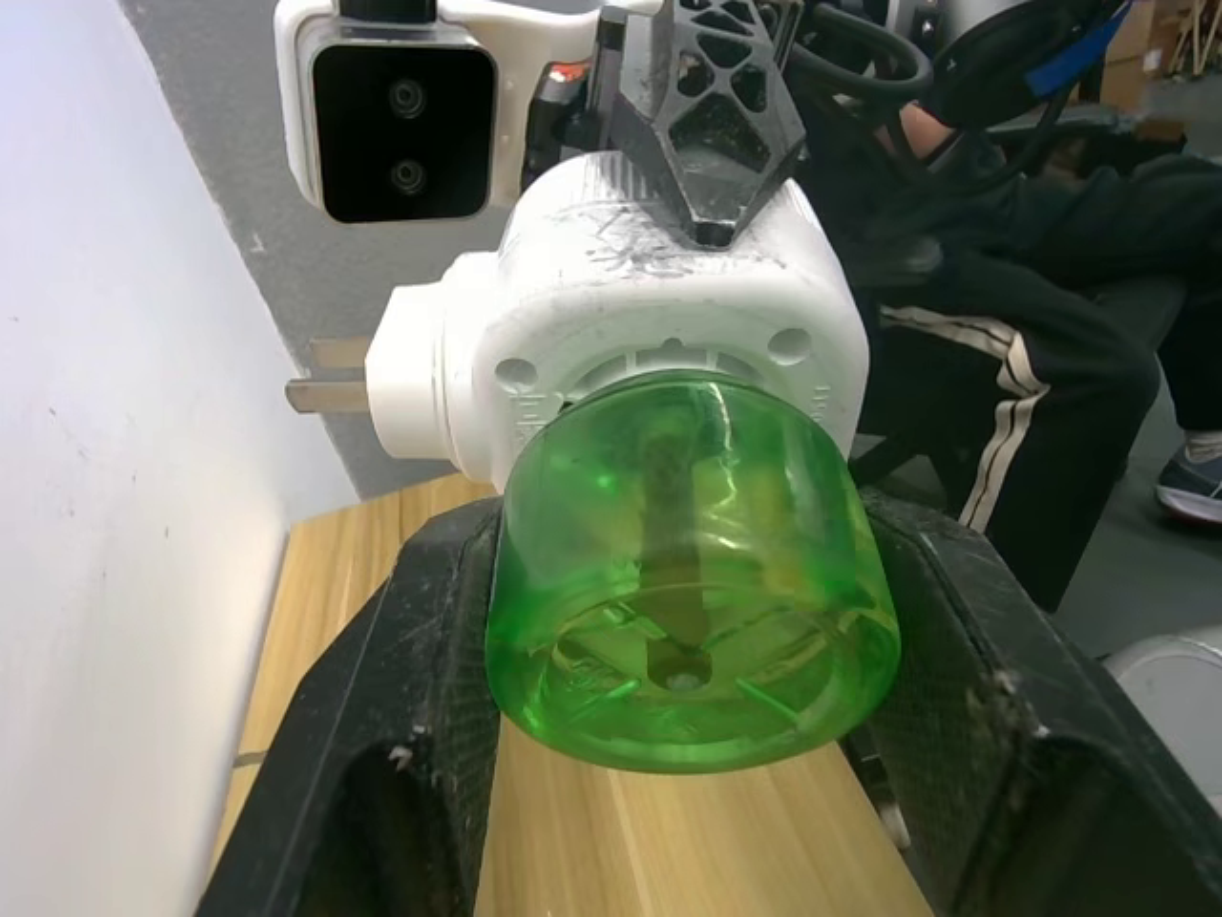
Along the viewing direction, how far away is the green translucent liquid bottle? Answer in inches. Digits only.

2.8

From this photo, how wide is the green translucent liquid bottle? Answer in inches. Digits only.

1.5

